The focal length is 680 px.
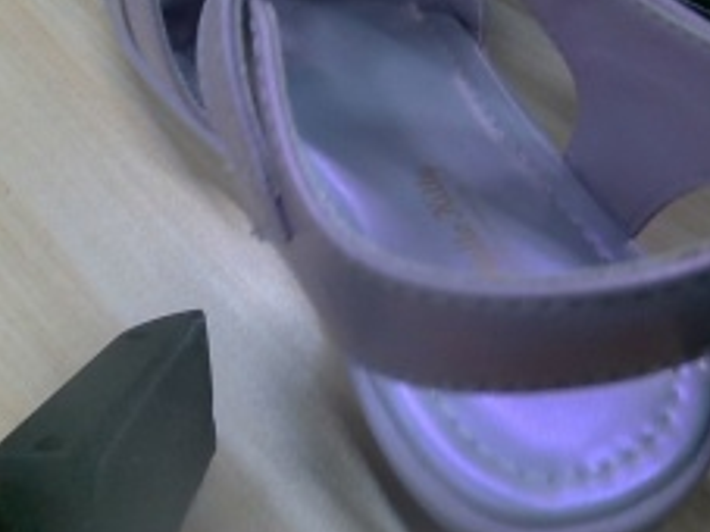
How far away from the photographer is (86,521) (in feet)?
0.206

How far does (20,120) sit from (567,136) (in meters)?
0.121

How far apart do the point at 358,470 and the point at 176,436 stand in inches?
1.42

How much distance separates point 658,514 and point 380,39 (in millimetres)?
107

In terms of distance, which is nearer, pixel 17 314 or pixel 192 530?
pixel 192 530

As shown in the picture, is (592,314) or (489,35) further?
(489,35)

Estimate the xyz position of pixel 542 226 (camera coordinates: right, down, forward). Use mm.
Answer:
(29, -6, 104)

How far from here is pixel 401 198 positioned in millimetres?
112

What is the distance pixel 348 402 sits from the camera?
0.377ft

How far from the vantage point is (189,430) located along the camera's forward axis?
8.6cm

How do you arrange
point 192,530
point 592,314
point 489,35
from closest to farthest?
1. point 592,314
2. point 192,530
3. point 489,35

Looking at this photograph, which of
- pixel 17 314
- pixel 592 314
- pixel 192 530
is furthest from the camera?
pixel 17 314

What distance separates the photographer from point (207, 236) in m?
0.138

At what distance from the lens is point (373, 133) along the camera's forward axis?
134mm

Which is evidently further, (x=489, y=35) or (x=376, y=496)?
(x=489, y=35)

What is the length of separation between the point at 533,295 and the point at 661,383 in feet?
0.167

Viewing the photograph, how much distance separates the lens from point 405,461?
9.6 cm

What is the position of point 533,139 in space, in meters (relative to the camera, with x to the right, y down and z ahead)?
(0.031, -0.022, 0.119)

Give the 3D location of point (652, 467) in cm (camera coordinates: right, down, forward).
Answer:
(4.1, 2.8, 8.9)

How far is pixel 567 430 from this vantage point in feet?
0.305

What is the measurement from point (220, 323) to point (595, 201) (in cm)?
6.9

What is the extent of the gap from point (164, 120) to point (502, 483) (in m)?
0.111

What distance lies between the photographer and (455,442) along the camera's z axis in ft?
0.306
